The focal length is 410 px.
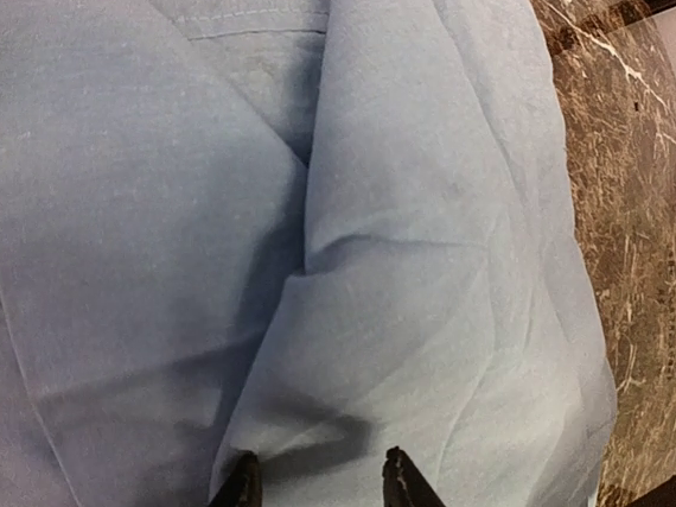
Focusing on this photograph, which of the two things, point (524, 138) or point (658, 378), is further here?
point (658, 378)

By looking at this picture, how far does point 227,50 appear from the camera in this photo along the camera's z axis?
0.089 meters

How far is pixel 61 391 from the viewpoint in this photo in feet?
0.224

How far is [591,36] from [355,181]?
270mm

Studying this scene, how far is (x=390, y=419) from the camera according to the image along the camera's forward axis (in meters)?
0.103

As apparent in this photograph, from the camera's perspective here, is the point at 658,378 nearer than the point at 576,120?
No

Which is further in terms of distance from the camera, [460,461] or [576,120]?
[576,120]

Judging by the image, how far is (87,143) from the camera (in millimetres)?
71

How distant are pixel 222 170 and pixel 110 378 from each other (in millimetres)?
51

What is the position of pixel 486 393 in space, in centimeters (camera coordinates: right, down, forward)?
(4.8, 4.5, 12.0)

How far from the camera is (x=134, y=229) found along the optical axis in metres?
0.075

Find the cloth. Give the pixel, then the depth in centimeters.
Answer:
[420,264], 10.3 centimeters

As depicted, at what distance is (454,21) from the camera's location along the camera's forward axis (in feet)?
0.382

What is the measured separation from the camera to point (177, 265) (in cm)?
8.0

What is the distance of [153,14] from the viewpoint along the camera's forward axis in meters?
0.079

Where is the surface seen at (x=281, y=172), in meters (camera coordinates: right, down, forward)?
(-0.013, -0.019, 0.093)

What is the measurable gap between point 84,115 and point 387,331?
86mm

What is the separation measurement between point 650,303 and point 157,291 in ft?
1.065
